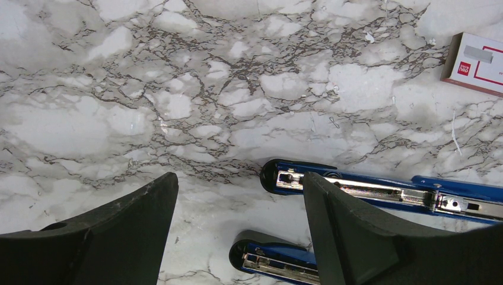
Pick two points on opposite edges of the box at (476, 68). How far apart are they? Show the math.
Physical size ≈ 4.1 cm
Edges: (471, 88), (484, 38)
Size in the image = √((484 − 471)² + (88 − 38)²) = 52 px
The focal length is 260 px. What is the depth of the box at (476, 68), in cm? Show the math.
Distance from the camera = focal length × physical size / size in the image = 260 × 4.1 / 52 = 20.5 cm
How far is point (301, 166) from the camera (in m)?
0.199
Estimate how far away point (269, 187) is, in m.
0.200
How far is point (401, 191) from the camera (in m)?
0.206
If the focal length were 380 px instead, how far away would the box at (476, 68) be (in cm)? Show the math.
Distance from the camera = focal length × physical size / size in the image = 380 × 4.1 / 52 = 30.0 cm
